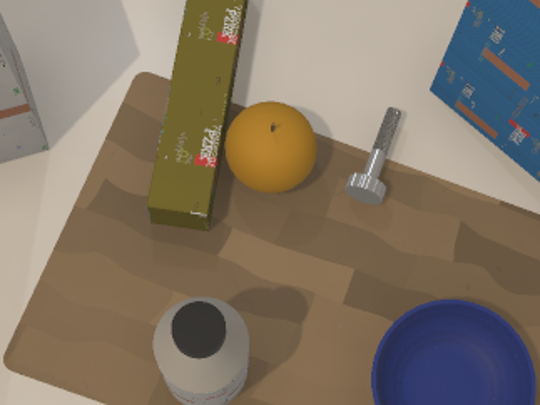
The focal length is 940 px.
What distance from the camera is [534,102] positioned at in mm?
638

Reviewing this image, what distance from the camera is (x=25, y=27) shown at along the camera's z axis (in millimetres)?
739

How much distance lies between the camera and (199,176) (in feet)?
2.175

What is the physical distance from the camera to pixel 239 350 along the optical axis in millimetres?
556

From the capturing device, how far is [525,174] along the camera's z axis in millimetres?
713

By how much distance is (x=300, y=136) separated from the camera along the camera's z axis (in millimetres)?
656

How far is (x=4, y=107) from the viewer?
62.9 centimetres

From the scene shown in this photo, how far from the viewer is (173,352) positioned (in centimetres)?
54.3

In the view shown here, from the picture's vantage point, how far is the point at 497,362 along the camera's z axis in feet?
2.144
